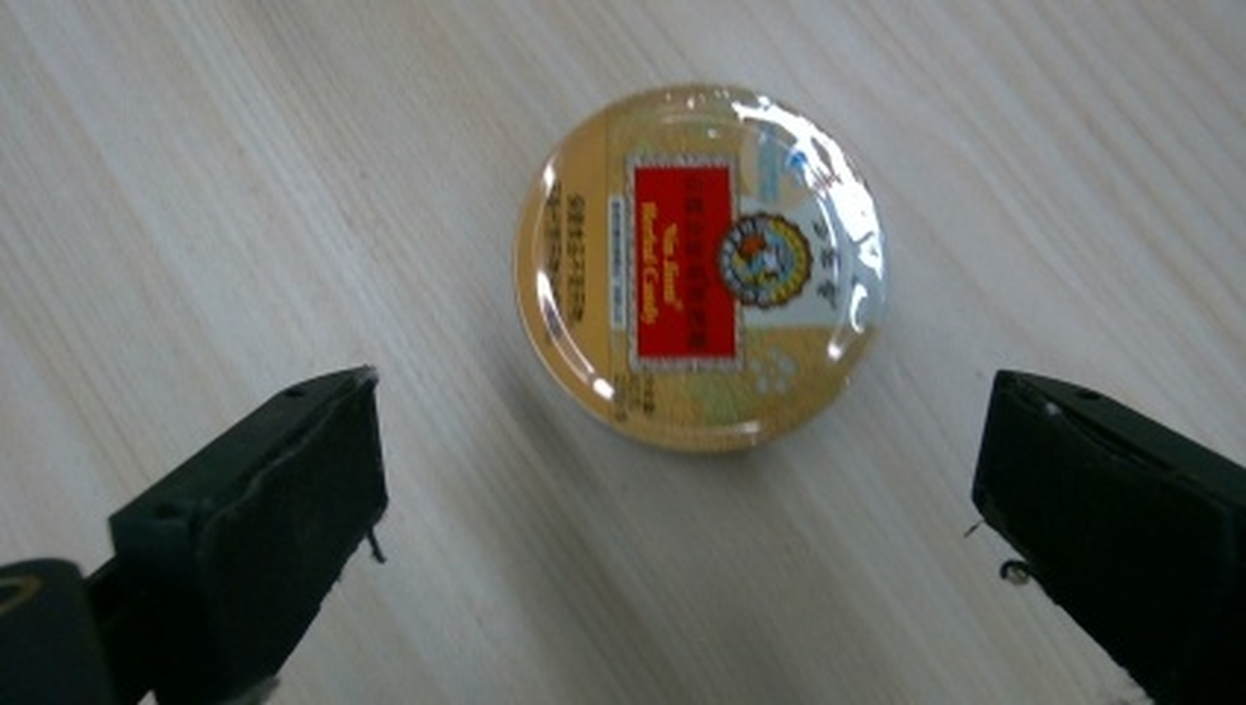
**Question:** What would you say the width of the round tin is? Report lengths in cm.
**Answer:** 6.7 cm wide.

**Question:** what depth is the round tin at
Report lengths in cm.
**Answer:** 11.6 cm or so.

